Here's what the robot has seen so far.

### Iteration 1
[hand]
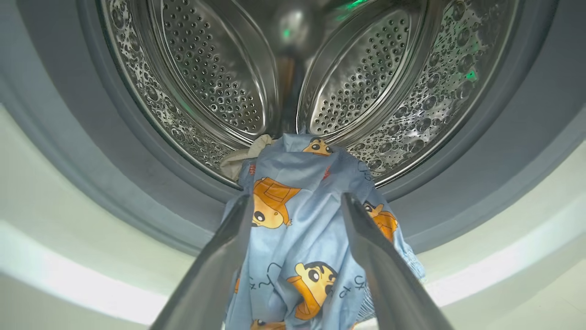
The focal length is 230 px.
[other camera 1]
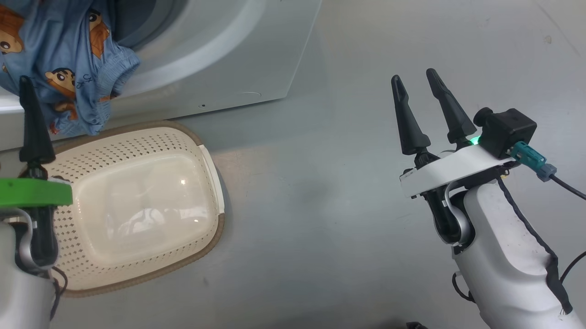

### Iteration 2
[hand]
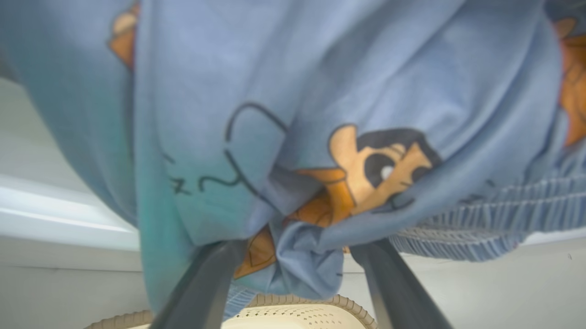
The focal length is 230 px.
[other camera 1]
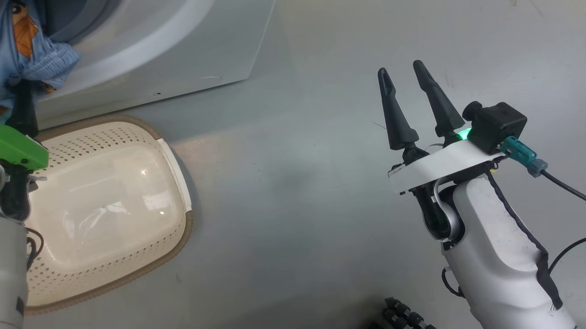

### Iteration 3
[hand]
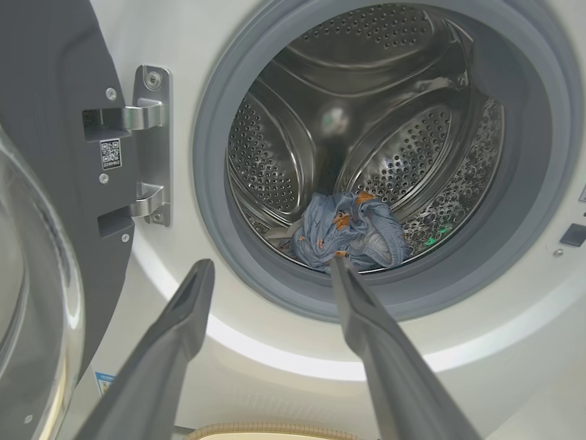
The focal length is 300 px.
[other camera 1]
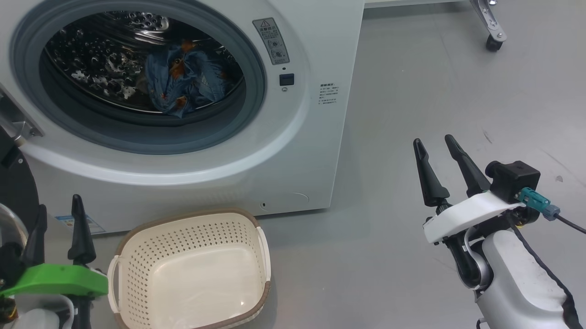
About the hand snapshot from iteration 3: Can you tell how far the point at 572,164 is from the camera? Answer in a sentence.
Relative to the camera, the point at 572,164 sits at a depth of 0.227 meters.
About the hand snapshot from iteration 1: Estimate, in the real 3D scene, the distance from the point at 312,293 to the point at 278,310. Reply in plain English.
Straight-line distance, the point at 312,293 to the point at 278,310: 0.029 meters.
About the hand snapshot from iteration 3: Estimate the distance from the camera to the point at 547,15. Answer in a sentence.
The image puts the point at 547,15 at a depth of 0.178 meters.
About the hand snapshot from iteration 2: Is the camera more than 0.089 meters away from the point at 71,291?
yes
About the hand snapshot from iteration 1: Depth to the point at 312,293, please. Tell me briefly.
The depth of the point at 312,293 is 0.141 meters.
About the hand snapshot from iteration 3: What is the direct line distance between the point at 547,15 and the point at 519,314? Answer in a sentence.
The straight-line distance between the point at 547,15 and the point at 519,314 is 0.252 meters.
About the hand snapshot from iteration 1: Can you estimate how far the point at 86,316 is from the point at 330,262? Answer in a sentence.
Between the point at 330,262 and the point at 86,316, the distance is 0.172 meters.
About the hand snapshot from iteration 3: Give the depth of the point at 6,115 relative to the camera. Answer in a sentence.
The point at 6,115 lies at roughly 0.106 meters from the camera.
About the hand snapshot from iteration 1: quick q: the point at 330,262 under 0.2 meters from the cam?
yes
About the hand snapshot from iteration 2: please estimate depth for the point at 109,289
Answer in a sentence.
The z-distance from the camera to the point at 109,289 is 0.207 meters.
